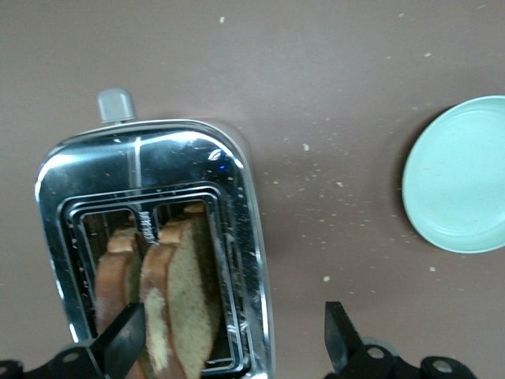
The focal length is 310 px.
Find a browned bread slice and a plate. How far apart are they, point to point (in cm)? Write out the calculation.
Browned bread slice: pixel (179, 286), depth ≈ 20.3 cm
Plate: pixel (453, 185), depth ≈ 39.5 cm
Offset across the image ≈ 31.7 cm
Depth offset = 39.5 - 20.3 = 19.2 cm
Distance = √(offset across the image² + depth offset²) = √(31.7² + 19.2²) = 37.1 cm
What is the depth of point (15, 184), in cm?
37.9
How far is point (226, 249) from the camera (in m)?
0.217
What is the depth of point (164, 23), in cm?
34.6
